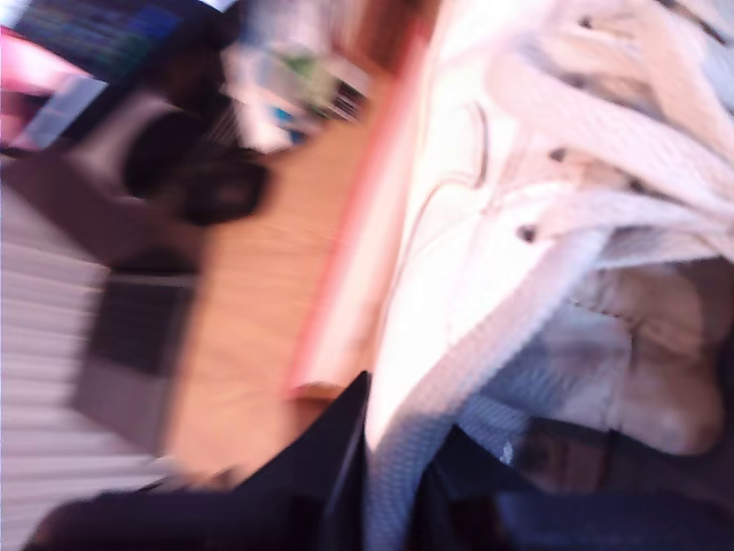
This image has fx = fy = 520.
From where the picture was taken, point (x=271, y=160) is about 0.63 meters away.
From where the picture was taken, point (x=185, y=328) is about 0.67 meters away.
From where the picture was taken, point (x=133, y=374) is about 0.74 meters away.
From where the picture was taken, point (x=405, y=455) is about 0.09 meters away.
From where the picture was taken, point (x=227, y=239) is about 0.66 meters away.
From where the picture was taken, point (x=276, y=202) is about 0.60 meters away.
